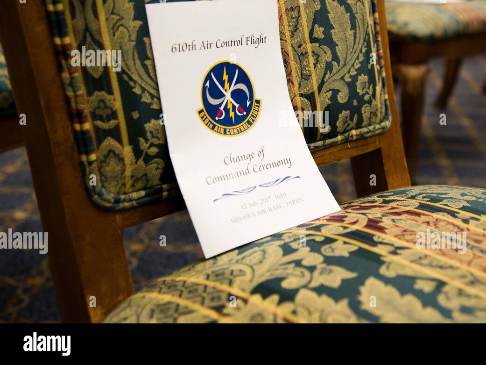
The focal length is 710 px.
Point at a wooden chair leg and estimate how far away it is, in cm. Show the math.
Pixel: (412, 108)
Opposite edges: (412, 65), (412, 175)
Size in pixels = 175 - 65 = 110 px
Actual size ~ 38.4 cm
Distance = focal length * actual size / size in pixels = 710 * 38.4 / 110 = 247.9 cm
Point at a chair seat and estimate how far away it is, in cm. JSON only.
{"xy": [437, 20], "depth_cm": 256.5}
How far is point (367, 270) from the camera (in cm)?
103.9
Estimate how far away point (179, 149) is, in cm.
112.6
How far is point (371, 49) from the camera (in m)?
1.352
